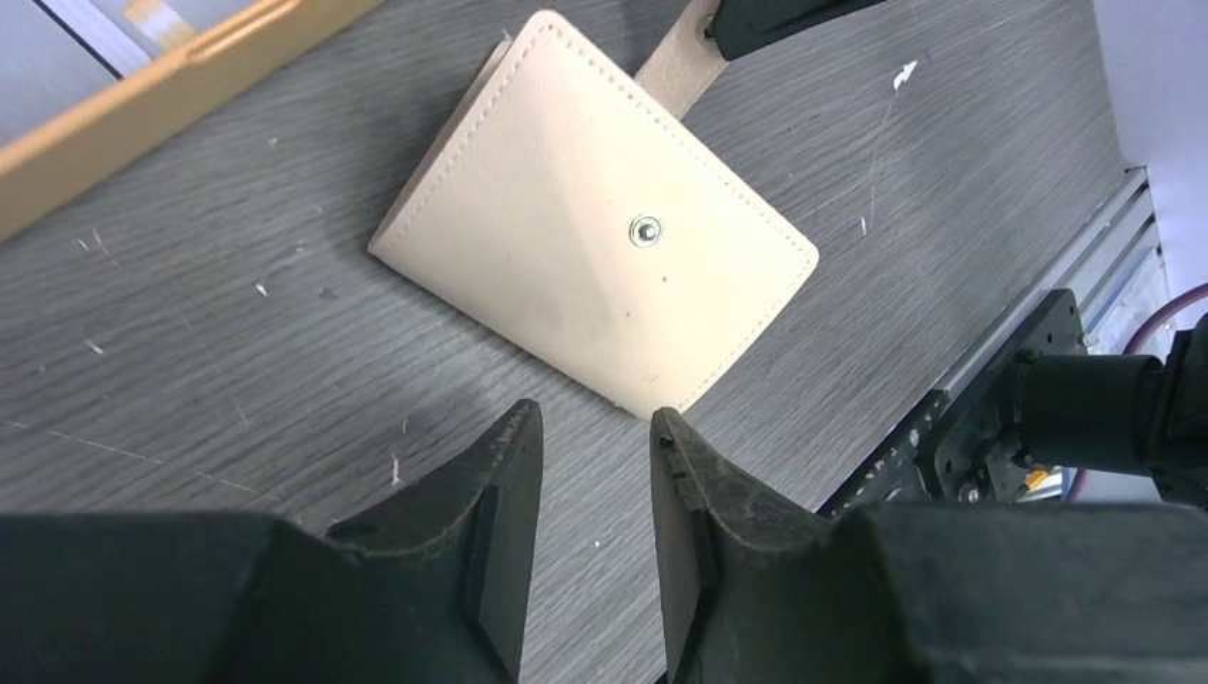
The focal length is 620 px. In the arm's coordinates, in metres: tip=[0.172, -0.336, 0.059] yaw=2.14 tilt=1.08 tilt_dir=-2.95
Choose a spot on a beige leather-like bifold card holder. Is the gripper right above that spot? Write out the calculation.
Beige leather-like bifold card holder: at (571, 224)
Where the gripper would land: (512, 416)
Error right in the image: about -0.009 m (measured parallel to the ground, though from here the point appears right of the landing spot)
Error up in the image: about 0.046 m
Image right, in the arm's axes = (cos(yaw), sin(yaw)) = (cos(2.14), sin(2.14)) = (-0.539, 0.842)
Image up, in the arm's axes = (-sin(yaw), cos(yaw)) = (-0.842, -0.539)
Move = error right * image right + error up * image up = -0.009 * (-0.539, 0.842) + 0.046 * (-0.842, -0.539) = (-0.034, -0.032) m
New position = tip + move = (0.172, -0.336) + (-0.034, -0.032) = (0.138, -0.368) m
Distance to move = sqrt((-0.034)^2 + (-0.032)^2) = 0.047 m
Lined up (within 0.02 m)? 0.047 >= 0.02, so no
